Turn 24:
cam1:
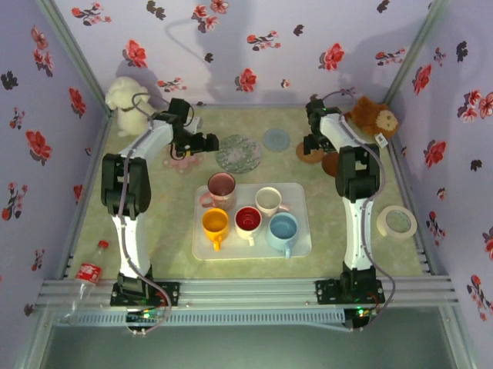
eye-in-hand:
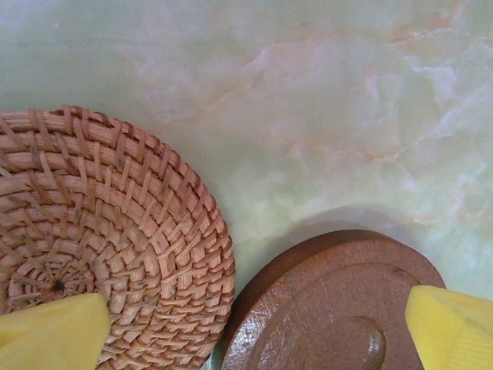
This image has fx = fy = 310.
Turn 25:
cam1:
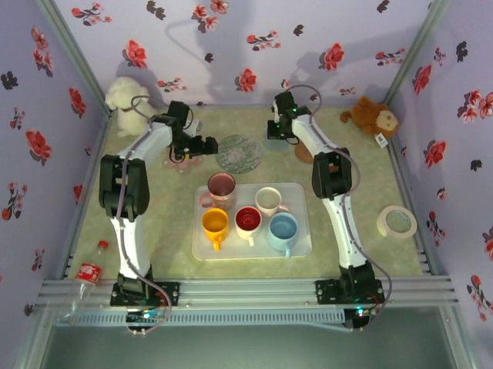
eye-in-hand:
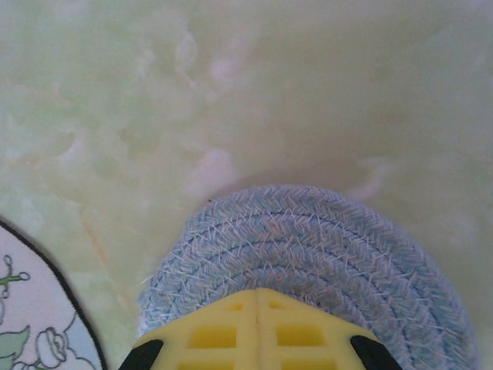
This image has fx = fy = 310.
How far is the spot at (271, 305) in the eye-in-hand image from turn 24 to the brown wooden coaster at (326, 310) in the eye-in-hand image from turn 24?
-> 0.023 m
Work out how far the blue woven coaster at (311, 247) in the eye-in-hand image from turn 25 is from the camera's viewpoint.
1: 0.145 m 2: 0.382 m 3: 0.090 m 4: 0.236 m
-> 3: 0.090 m
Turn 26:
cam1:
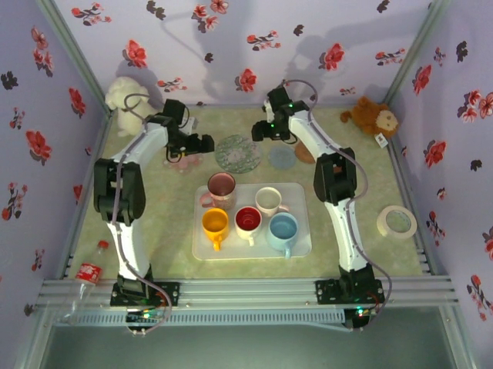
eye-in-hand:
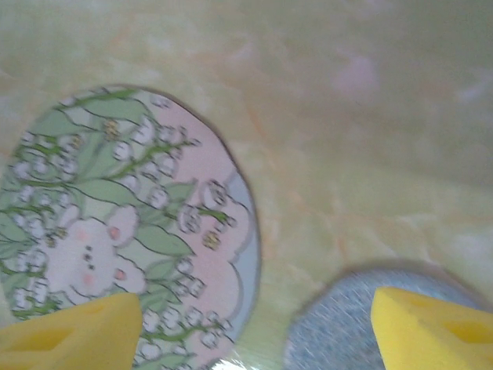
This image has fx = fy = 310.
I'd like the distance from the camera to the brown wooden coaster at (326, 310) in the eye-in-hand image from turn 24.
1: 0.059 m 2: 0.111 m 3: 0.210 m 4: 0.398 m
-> 2: 0.111 m
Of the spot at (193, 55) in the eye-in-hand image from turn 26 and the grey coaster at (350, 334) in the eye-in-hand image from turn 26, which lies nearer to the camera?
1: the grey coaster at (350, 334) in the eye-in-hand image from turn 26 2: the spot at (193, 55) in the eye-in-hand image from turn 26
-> 1: the grey coaster at (350, 334) in the eye-in-hand image from turn 26
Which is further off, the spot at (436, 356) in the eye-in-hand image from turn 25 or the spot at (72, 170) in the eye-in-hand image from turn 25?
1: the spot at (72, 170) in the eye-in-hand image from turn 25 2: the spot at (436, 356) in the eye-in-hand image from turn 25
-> 1: the spot at (72, 170) in the eye-in-hand image from turn 25
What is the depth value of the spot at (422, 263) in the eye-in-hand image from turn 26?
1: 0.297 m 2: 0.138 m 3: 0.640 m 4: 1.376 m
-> 2: 0.138 m
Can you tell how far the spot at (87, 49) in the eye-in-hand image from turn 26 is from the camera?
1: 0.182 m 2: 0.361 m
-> 1: 0.182 m
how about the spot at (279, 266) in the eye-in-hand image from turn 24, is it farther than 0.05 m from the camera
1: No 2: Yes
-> 2: Yes
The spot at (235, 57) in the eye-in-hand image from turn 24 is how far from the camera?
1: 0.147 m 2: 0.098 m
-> 2: 0.098 m
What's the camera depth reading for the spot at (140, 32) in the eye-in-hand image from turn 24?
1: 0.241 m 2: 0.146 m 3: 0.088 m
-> 3: 0.088 m
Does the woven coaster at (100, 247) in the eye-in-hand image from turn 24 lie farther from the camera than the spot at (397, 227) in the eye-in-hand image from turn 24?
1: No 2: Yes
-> 1: No
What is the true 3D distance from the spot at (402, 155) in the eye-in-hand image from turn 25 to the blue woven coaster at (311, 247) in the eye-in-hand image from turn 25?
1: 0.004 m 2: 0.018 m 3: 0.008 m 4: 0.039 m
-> 4: 0.039 m
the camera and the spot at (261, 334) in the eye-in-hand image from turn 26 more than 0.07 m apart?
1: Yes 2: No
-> 1: Yes
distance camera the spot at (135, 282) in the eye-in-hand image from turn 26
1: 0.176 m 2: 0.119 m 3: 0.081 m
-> 1: 0.176 m
